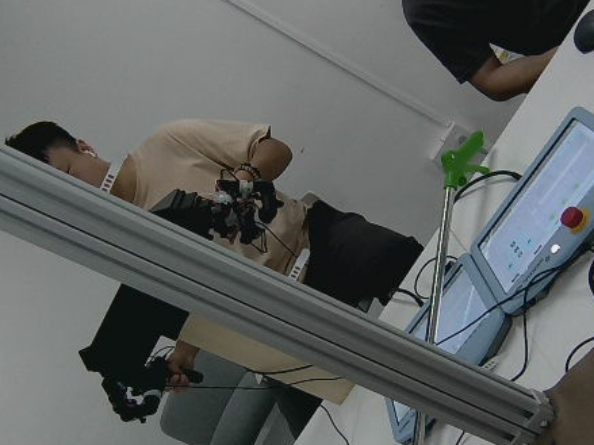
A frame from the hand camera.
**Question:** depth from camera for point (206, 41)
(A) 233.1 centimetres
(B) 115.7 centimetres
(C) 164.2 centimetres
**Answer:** A

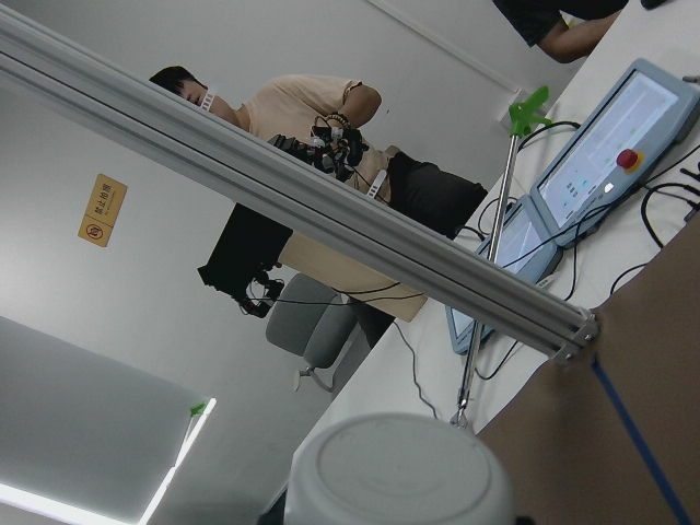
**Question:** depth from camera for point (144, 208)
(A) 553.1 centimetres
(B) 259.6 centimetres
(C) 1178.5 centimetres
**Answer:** B

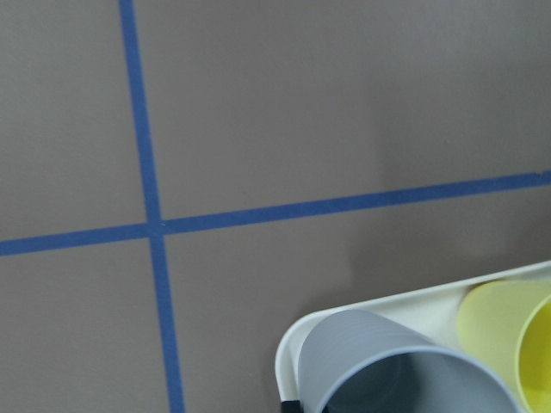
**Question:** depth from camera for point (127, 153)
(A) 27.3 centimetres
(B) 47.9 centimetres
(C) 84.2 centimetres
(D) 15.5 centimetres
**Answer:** A

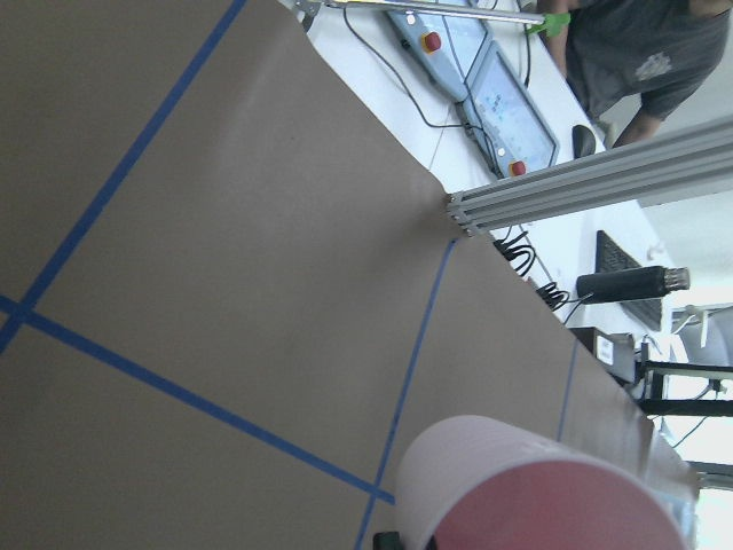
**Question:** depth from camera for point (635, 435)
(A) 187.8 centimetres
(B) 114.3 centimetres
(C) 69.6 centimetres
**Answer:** B

